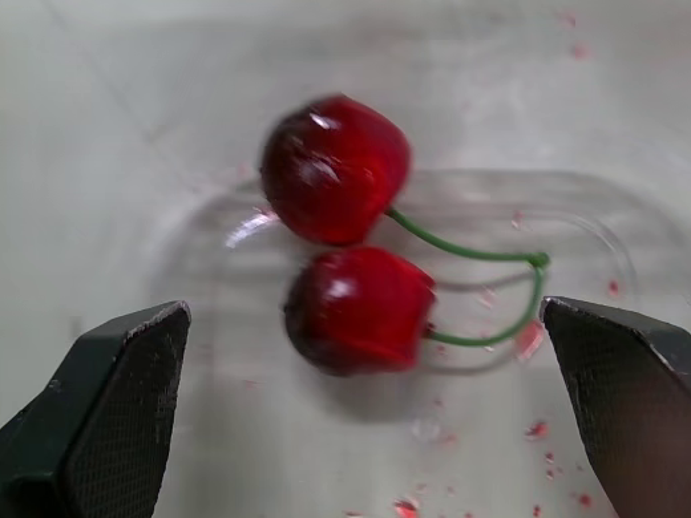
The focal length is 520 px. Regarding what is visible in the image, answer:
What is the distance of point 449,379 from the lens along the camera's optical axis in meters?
0.11

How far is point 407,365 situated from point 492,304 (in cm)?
2.4

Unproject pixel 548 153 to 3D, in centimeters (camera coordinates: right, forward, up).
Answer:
(4.9, 12.9, 2.5)

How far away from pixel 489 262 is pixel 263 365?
5.6cm

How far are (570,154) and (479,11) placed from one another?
4.6 cm

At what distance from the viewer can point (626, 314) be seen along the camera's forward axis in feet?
0.29

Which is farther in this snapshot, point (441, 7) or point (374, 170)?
point (441, 7)

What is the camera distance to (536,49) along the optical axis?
0.14 meters

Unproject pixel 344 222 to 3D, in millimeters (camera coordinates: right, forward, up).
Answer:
(0, 112, 8)

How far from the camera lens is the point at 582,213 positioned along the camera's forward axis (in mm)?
124

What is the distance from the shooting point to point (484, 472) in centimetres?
10.7

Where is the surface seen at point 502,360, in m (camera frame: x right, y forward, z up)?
(0.034, 0.114, -0.022)

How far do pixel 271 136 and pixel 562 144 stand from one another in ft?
0.23

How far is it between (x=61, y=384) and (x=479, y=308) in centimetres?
8.4

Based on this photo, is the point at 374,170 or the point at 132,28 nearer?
the point at 374,170

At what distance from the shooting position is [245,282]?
12.0cm

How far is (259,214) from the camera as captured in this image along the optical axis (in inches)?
4.92

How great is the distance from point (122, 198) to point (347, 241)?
5.7 centimetres

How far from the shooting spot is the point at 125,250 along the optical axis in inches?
4.85

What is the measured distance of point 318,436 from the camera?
0.356ft
